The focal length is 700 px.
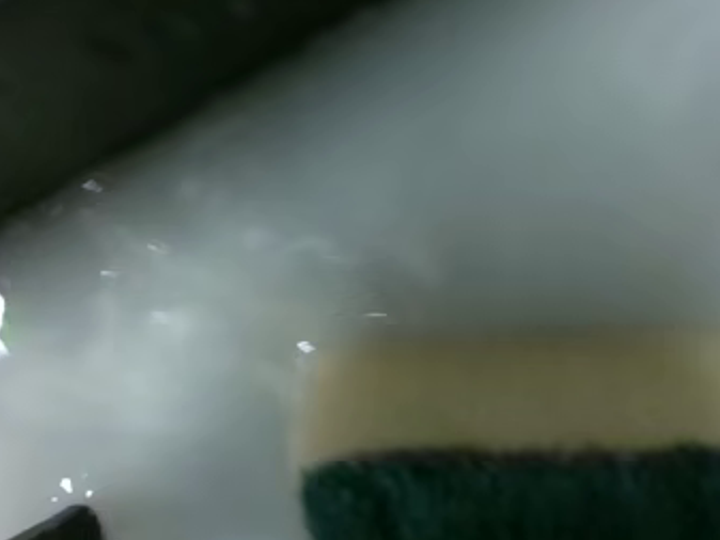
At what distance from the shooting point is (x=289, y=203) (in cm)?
9.0

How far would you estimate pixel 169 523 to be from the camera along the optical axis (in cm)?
10.3

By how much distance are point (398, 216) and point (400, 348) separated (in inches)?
0.70

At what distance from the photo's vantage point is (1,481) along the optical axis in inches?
4.09

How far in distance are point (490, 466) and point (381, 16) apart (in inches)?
2.08

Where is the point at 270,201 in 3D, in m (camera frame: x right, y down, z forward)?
(-0.011, -0.008, 0.090)

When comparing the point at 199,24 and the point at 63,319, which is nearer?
the point at 199,24

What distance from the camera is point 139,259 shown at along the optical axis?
93 millimetres

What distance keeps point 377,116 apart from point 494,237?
0.02 meters

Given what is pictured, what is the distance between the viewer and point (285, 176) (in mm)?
89

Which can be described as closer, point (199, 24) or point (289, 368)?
point (199, 24)

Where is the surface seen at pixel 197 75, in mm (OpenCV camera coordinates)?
(-17, -21, 78)

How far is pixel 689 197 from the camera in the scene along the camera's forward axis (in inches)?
3.32

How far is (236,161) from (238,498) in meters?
0.05

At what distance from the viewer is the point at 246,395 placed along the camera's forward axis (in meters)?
0.10

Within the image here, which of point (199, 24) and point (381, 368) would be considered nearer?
point (199, 24)

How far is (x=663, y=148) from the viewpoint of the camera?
0.08 meters

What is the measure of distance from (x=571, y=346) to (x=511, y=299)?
0.033ft

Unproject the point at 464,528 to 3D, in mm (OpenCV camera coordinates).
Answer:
(11, 26, 68)

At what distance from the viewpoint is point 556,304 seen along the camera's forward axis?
0.09 meters
